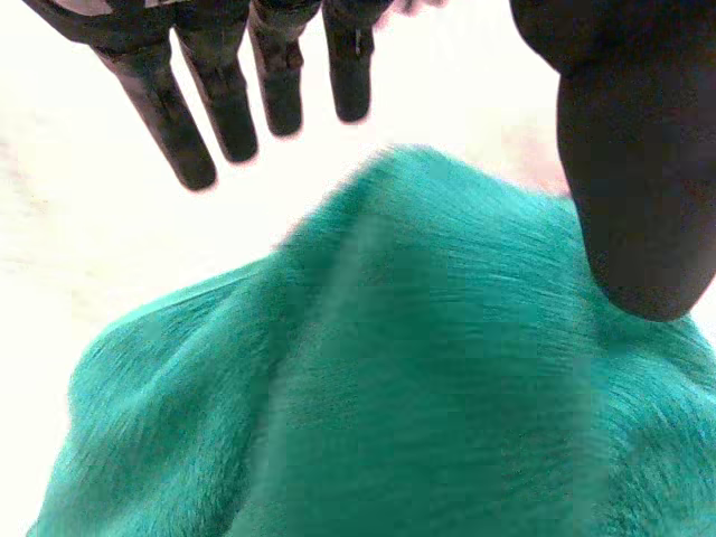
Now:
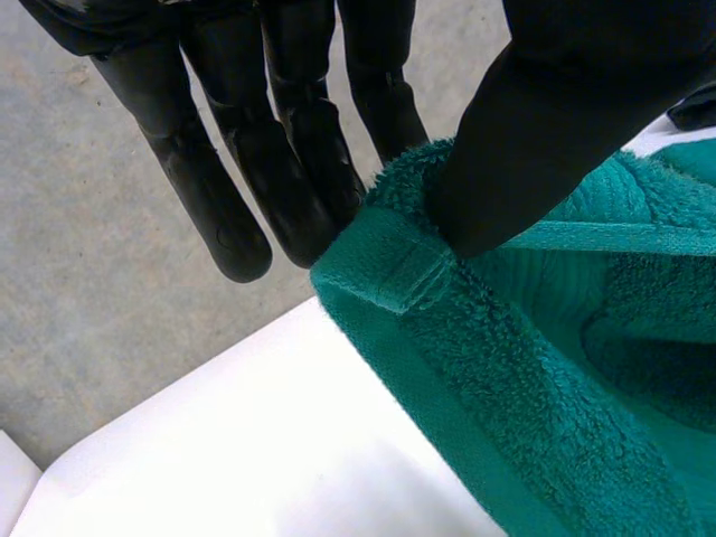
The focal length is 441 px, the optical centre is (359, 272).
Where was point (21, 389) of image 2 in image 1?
out of view
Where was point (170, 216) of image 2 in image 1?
out of view
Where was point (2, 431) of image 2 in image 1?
out of view
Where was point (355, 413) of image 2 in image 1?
out of view
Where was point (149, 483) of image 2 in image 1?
out of view
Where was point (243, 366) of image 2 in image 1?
out of view
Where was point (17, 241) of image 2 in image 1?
out of view
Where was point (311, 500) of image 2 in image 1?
out of view
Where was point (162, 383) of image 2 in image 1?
out of view
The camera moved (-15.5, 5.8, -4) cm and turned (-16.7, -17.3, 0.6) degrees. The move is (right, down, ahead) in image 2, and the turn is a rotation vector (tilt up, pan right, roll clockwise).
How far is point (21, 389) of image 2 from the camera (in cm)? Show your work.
Match in image 1: out of view, so can't triangulate
Depth ≈ 58.1 cm
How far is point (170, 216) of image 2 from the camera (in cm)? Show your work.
Match in image 1: out of view, so can't triangulate
Depth ≈ 61.4 cm
